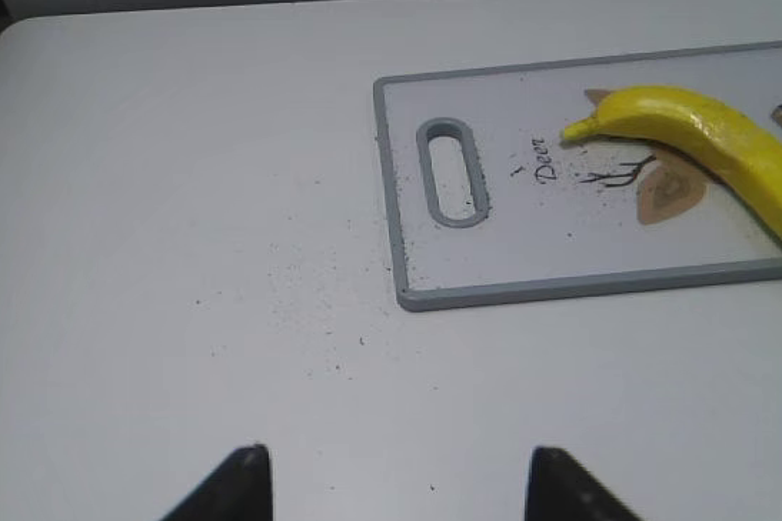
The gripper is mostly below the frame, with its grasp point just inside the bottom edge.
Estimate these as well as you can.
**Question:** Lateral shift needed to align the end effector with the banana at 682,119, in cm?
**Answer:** right: 19 centimeters

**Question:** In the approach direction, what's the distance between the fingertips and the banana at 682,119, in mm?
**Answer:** roughly 374 millimeters

